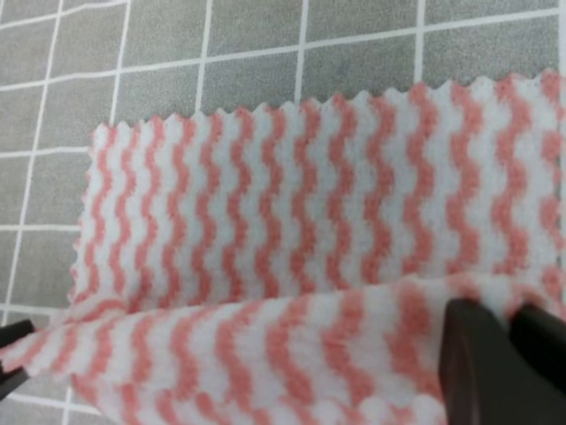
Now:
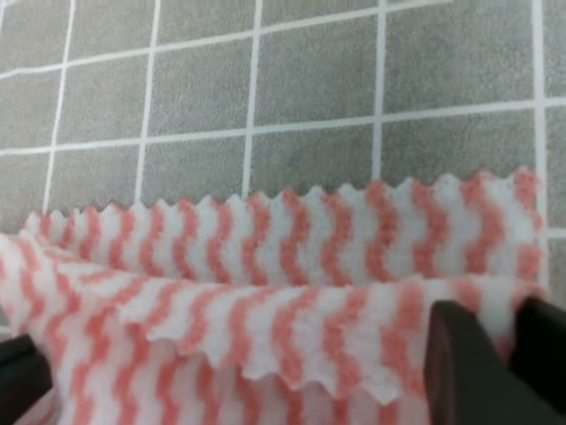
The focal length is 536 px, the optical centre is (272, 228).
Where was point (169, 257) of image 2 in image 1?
[227, 158]
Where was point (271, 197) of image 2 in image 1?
[321, 102]
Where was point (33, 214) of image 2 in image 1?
[100, 125]
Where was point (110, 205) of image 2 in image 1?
[173, 114]
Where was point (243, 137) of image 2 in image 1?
[296, 52]
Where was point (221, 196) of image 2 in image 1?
[275, 103]
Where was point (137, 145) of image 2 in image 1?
[197, 65]
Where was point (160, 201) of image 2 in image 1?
[219, 109]
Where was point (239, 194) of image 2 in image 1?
[291, 101]
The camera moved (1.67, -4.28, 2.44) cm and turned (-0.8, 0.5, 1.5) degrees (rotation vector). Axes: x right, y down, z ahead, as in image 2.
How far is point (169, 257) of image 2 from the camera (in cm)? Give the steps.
In image 1: (227, 158)
Lens distortion: small
Corrected for the turn = (227, 158) rotated by (0.8, -0.5, -1.5) degrees = (220, 152)
Shift in y = 152 - 257 = -105 px
Pixels from centre = 152 - 228 = -76 px
Depth = (focal length · move down - pixels from centre · move ahead) / shift = (536 · (-4.28) - (-76) · 2.44) / (-105) = (-2294.08 - (-185.44)) / (-105) = -2108.64 / (-105) = 20.1 cm
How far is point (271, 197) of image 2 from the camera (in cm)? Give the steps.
In image 1: (321, 102)
Lens distortion: small
Corrected for the turn = (321, 102) rotated by (0.8, -0.5, -1.5) degrees = (313, 93)
Shift in y = 93 - 197 = -104 px
Pixels from centre = 93 - 228 = -135 px
Depth = (focal length · move down - pixels from centre · move ahead) / shift = (536 · (-4.28) - (-135) · 2.44) / (-104) = (-2294.08 - (-329.4)) / (-104) = -1964.68 / (-104) = 18.9 cm
